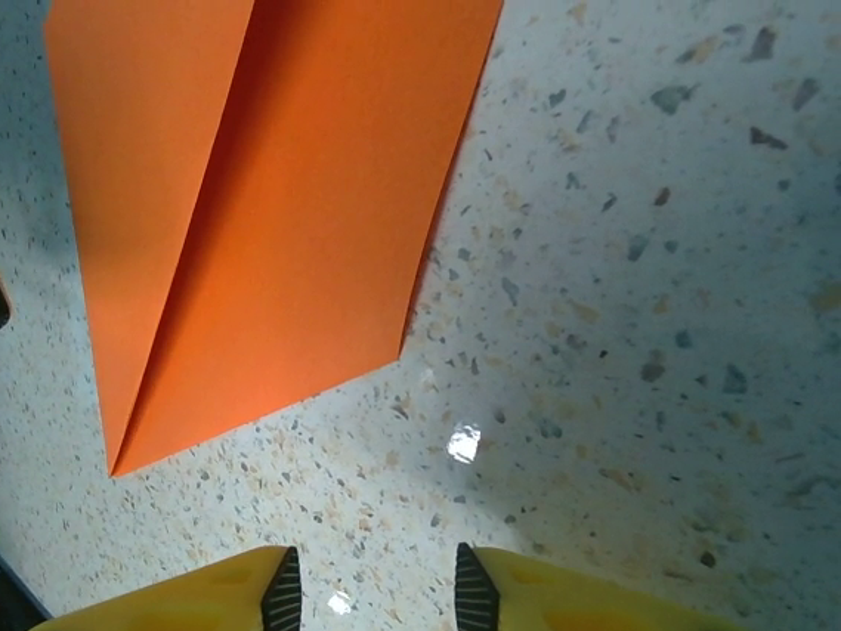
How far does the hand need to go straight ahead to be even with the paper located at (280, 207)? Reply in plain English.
The forward distance from the fingertips along the gripper's axis to the paper located at (280, 207) is 1.9 inches.

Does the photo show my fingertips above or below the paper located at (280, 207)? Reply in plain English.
The fingertips appear below the paper located at (280, 207) in the photo.

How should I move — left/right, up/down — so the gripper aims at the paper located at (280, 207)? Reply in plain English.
The end effector points straight at the paper located at (280, 207) after shifting 0.8 inches left and 1.9 inches up.

